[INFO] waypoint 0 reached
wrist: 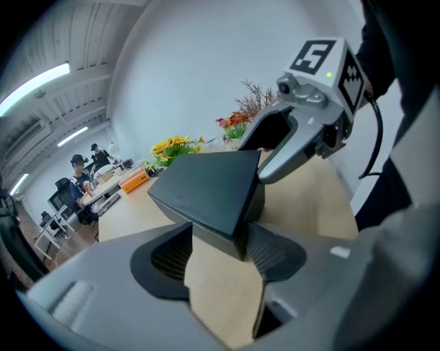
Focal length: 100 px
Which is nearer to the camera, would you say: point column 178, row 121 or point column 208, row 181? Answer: point column 208, row 181
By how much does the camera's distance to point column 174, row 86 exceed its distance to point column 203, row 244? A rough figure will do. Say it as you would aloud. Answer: twenty-seven inches
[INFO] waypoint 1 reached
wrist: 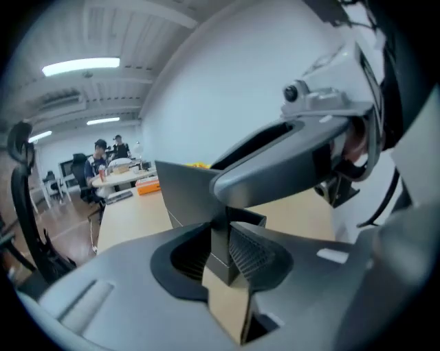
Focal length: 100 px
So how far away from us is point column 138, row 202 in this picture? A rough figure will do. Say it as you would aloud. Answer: seventeen inches
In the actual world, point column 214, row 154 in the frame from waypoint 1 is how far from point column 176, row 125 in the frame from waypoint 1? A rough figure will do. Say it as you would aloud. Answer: forty-one inches
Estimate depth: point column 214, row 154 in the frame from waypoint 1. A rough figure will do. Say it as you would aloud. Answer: forty-nine inches
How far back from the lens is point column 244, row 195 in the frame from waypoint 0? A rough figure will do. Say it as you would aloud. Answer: four inches
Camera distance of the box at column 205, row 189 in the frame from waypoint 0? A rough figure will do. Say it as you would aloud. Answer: five inches
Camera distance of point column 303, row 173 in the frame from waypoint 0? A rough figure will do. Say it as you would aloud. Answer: ten inches
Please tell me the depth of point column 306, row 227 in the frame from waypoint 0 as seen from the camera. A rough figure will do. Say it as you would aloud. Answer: five inches
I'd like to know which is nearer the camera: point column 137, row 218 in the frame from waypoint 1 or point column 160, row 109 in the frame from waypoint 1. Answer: point column 137, row 218 in the frame from waypoint 1
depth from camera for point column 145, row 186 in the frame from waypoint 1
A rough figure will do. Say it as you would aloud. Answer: twenty inches
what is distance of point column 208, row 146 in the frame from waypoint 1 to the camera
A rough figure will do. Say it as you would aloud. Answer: fifty inches
